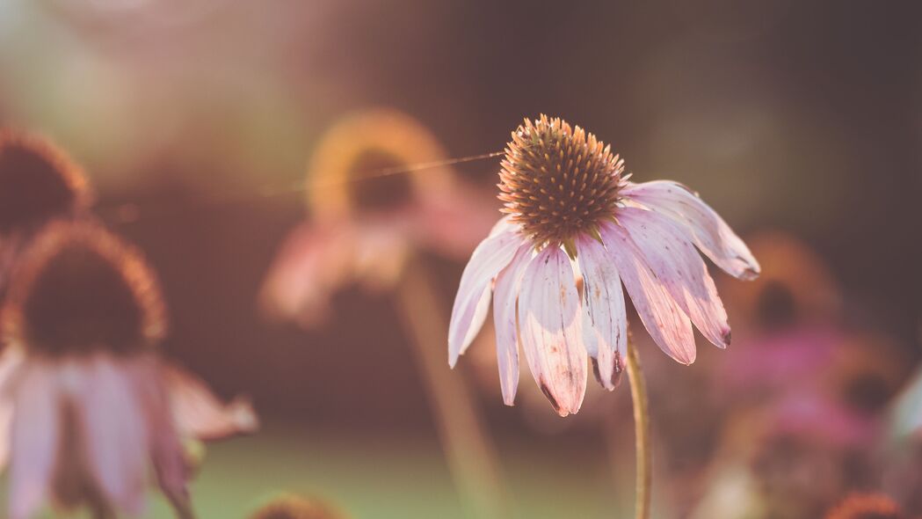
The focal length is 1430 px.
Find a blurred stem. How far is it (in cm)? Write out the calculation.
Location: (450, 397)
Edge pixels: (406, 267), (490, 517)
Apparent size = sqrt((490 - 406)**2 + (517 - 267)**2) = 264 px
Physical size ~ 10.2 cm
Depth = focal length * physical size / apparent size = 1430 * 10.2 / 264 = 55.2 cm
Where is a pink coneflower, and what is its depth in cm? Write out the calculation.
Location: (591, 248)
Edge pixels: (459, 290), (736, 235)
Apparent size = sqrt((736 - 459)**2 + (290 - 235)**2) = 282 px
Physical size ~ 6.0 cm
Depth = focal length * physical size / apparent size = 1430 * 6.0 / 282 = 30.4 cm
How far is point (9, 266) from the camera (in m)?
0.426
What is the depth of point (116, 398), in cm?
37.4
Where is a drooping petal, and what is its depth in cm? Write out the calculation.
Location: (553, 330)
Edge pixels: (542, 251), (564, 414)
Apparent size = sqrt((564 - 542)**2 + (414 - 251)**2) = 164 px
Physical size ~ 3.5 cm
Depth = focal length * physical size / apparent size = 1430 * 3.5 / 164 = 30.5 cm
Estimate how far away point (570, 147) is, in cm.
33.3
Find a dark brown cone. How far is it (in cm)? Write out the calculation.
Location: (559, 181)
Edge pixels: (519, 127), (597, 233)
Apparent size = sqrt((597 - 519)**2 + (233 - 127)**2) = 132 px
Physical size ~ 3.0 cm
Depth = focal length * physical size / apparent size = 1430 * 3.0 / 132 = 32.5 cm
